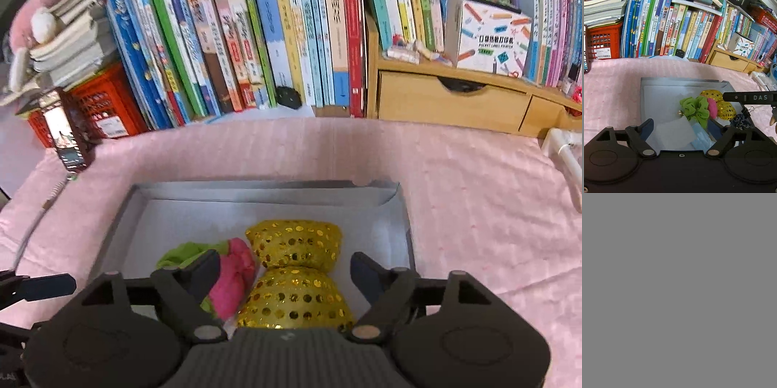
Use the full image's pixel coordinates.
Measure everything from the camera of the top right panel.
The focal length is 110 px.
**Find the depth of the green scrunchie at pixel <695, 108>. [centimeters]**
24.7

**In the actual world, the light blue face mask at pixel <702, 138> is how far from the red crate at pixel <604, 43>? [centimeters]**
40.5

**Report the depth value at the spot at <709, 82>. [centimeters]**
34.9

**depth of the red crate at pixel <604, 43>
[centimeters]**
27.7

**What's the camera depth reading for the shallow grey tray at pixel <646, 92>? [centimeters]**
28.1

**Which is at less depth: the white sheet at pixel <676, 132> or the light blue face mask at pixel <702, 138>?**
white sheet

